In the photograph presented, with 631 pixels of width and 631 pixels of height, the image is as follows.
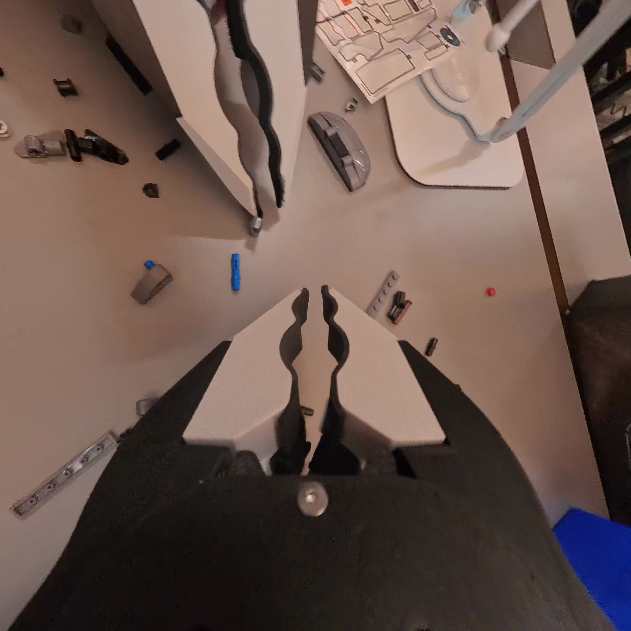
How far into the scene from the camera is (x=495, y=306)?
0.845 ft

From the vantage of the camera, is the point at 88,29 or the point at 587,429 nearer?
the point at 88,29

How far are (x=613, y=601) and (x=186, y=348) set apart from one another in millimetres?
336

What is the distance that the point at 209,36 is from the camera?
11.1 cm

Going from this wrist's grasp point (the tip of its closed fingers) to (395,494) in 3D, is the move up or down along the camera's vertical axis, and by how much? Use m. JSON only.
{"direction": "down", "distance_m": 0.049}

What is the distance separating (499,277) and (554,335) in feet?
0.312

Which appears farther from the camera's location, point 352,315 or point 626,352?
point 626,352

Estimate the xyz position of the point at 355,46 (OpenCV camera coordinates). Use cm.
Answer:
(3.4, -22.9, 22.5)

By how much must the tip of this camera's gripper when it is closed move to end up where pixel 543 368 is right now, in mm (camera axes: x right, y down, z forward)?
(233, 69, 118)

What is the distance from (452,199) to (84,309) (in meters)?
0.301

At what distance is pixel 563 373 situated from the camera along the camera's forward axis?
0.280 metres

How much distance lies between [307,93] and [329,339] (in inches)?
8.46

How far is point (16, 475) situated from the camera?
12.9 centimetres

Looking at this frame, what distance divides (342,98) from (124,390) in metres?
0.271

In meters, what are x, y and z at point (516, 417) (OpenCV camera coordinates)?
(0.189, 0.096, 0.250)

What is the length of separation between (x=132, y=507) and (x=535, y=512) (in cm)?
7.8

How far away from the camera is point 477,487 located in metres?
0.055

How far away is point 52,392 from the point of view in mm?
138

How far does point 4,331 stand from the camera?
0.134 metres

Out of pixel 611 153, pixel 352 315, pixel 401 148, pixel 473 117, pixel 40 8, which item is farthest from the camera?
pixel 611 153

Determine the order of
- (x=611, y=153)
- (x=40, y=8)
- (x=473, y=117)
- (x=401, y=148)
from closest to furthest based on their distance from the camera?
(x=40, y=8), (x=401, y=148), (x=473, y=117), (x=611, y=153)

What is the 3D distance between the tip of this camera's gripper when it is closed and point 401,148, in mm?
175

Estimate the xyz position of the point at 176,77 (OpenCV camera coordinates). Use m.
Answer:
(-0.060, -0.102, 0.114)

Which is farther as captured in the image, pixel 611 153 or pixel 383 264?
pixel 611 153

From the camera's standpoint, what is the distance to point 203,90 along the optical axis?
0.395 feet

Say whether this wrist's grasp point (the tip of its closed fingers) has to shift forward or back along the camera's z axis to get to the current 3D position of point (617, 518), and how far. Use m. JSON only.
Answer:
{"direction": "forward", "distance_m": 0.123}

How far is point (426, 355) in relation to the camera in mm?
222
